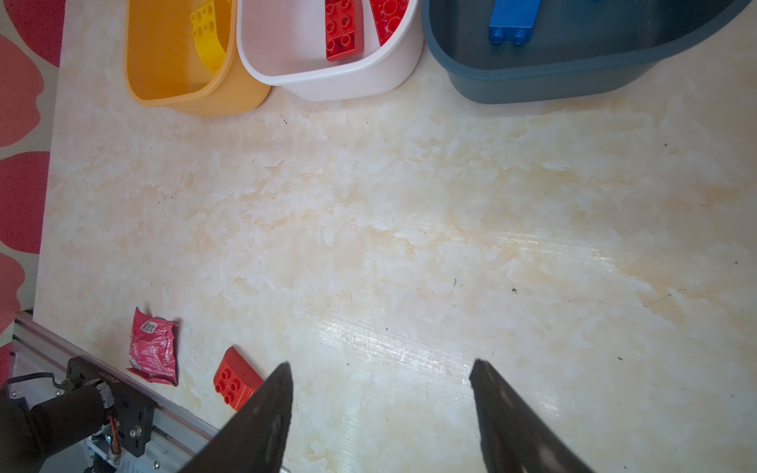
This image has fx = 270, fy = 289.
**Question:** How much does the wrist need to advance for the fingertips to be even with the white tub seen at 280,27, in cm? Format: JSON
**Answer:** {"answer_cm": 26.4}

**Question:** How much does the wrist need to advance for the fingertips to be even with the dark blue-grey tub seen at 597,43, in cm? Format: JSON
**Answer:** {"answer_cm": 16.3}

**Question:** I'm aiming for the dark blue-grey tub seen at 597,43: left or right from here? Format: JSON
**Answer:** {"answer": "right"}

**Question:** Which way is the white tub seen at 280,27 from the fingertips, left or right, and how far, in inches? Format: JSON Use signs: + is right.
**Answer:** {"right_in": -3.9}

